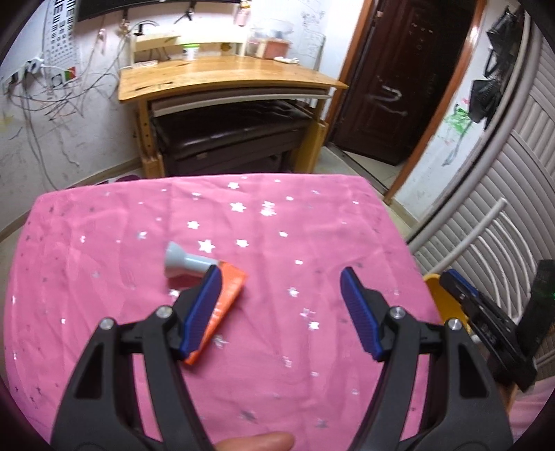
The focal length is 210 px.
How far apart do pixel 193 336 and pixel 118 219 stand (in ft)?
0.69

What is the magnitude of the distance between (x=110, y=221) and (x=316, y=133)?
4.014ft

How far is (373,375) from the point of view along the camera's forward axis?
15.0 centimetres

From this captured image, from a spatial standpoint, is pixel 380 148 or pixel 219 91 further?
pixel 380 148

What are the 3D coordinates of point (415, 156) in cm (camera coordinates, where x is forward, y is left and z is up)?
(125.5, -95.5, 44.0)

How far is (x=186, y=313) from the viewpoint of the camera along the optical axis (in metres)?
0.07

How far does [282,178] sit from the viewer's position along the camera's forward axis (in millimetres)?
299

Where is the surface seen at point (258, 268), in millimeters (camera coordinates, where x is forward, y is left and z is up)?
(206, 21, -48)

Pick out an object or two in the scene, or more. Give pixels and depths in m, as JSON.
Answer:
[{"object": "orange box", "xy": [229, 298], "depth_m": 0.158}, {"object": "wooden desk", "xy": [222, 76], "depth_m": 0.662}, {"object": "pink star-print tablecloth", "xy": [312, 222], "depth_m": 0.260}, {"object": "dark door", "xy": [409, 87], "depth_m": 1.381}]

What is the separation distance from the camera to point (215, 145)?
2.843 feet

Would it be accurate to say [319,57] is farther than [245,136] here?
Yes

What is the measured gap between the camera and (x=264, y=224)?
0.24 m

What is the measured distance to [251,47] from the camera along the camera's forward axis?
1063 mm

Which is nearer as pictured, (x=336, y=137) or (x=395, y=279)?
(x=395, y=279)

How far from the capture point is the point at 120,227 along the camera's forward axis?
0.637 feet

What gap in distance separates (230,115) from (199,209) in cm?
92.5

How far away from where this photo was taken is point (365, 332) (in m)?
0.07

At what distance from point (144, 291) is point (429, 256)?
1.09 m
